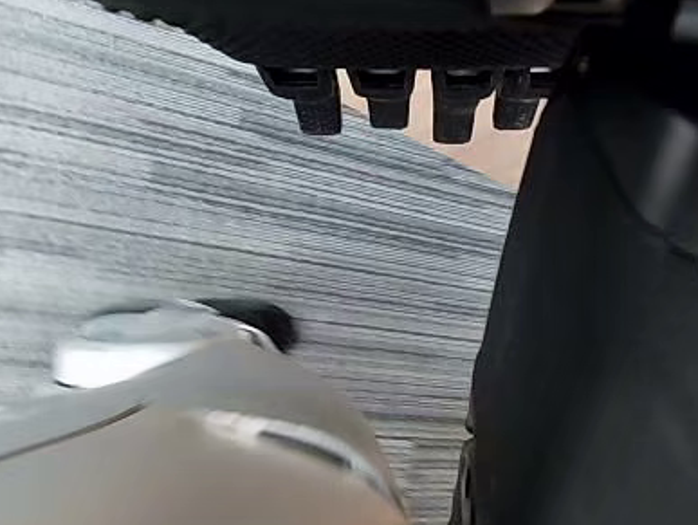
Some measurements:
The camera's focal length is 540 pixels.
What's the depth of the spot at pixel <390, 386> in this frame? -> 633 millimetres.
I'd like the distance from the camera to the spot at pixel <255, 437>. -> 107 millimetres.
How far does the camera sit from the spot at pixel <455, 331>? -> 654 millimetres.
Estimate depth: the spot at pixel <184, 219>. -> 586 millimetres.
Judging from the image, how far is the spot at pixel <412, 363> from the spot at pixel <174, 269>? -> 280 millimetres.
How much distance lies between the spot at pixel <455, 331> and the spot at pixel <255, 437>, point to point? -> 569 millimetres.
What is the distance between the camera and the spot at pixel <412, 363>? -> 640 millimetres.
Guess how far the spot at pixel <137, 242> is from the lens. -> 574 millimetres.
